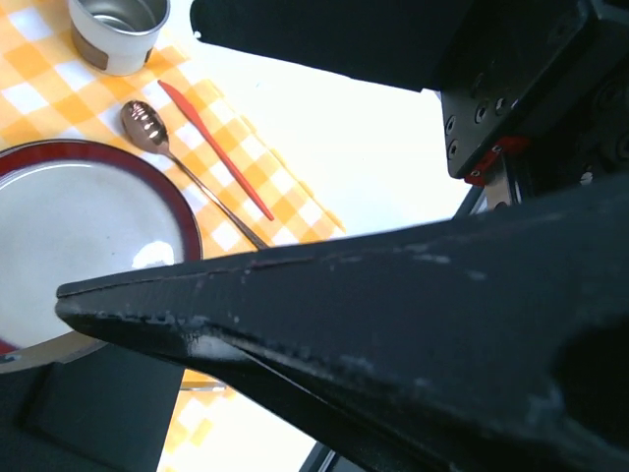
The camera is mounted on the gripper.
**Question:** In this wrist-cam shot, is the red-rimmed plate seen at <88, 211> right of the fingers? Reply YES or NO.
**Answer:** NO.

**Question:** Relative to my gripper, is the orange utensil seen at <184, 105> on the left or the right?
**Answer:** left

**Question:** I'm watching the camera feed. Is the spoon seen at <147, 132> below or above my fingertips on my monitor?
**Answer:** Above.

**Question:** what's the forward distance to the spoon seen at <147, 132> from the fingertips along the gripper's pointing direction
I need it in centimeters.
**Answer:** 23.6

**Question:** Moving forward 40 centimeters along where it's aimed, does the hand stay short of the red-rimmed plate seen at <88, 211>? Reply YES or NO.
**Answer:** NO.

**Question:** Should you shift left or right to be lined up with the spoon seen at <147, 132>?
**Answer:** left

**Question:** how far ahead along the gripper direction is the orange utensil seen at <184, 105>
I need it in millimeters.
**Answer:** 290

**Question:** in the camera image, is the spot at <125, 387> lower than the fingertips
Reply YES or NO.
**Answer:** YES.

